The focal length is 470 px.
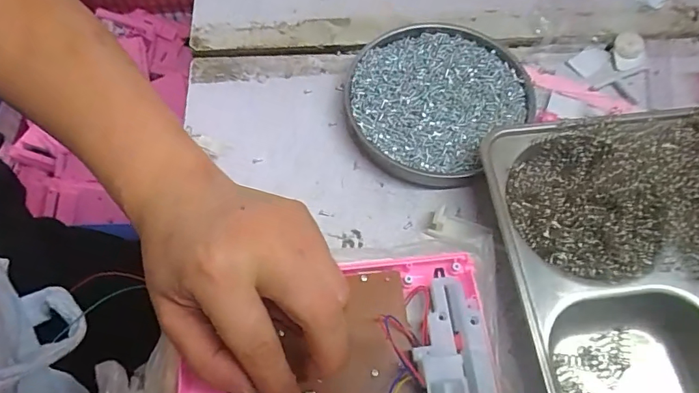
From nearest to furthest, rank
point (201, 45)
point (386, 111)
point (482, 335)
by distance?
point (482, 335), point (386, 111), point (201, 45)

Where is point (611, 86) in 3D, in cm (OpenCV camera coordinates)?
(21.0, -8.8, 37.8)

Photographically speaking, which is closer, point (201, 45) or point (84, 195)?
point (201, 45)

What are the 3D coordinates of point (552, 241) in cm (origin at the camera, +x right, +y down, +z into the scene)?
(12.2, 2.7, 28.3)

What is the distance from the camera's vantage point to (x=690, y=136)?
29.5 centimetres

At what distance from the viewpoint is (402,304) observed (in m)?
0.265

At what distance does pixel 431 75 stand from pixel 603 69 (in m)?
0.149

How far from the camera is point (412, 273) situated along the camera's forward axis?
273 millimetres

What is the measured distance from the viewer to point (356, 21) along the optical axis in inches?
15.54

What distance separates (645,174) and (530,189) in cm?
6.7

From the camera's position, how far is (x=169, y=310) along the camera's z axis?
225 millimetres

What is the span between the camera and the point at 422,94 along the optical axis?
0.354m

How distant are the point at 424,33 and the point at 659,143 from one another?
18.5 centimetres

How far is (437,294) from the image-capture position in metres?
0.250

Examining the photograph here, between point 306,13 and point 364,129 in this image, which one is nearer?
point 364,129

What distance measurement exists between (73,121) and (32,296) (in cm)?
13.1

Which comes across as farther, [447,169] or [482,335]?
[447,169]

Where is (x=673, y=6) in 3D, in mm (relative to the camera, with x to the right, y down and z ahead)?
(280, -164, 408)

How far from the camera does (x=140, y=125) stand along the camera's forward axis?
0.266 metres

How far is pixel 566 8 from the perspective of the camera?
0.406m

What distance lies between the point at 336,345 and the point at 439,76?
0.231m

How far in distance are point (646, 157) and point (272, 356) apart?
0.821 feet

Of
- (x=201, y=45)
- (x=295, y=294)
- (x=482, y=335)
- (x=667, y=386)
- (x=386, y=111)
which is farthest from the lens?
(x=201, y=45)
